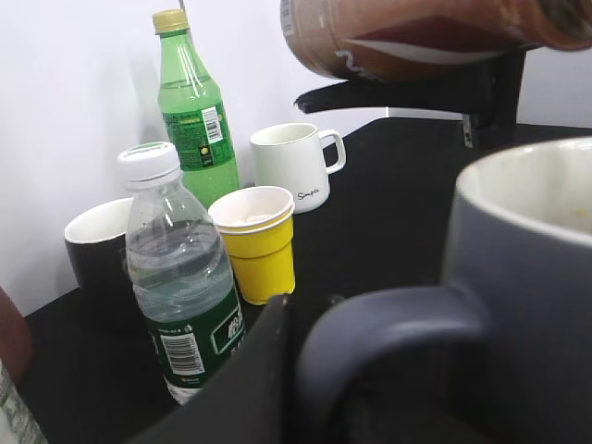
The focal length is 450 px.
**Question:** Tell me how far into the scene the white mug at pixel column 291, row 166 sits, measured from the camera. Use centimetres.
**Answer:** 51 cm.

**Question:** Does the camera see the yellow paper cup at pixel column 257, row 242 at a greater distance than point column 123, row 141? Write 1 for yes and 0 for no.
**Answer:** 0

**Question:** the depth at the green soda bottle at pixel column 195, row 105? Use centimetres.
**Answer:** 43 cm.

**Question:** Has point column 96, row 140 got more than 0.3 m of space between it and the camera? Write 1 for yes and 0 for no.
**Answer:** 1

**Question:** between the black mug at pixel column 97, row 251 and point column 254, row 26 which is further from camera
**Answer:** Point column 254, row 26.

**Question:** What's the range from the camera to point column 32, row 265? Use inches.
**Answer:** 17 in.

